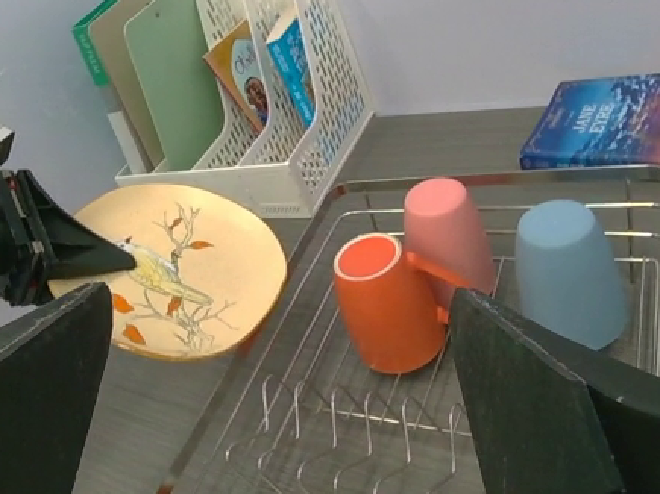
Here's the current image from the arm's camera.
Is the cream floral plate near x=204, y=285 found to the left or right of the light blue cup in this wrist-cam image? left
Is the dish rack near x=305, y=431 at a distance of at most 20 cm from the gripper's fingertips, in a straight line? nope
Toward which side of the frame must the cream floral plate near x=204, y=285 be moved to get to the orange mug? Say left or right. right
Which way, up or down in the image, would the orange mug have to slide to end up at the dish rack near x=305, y=431? down
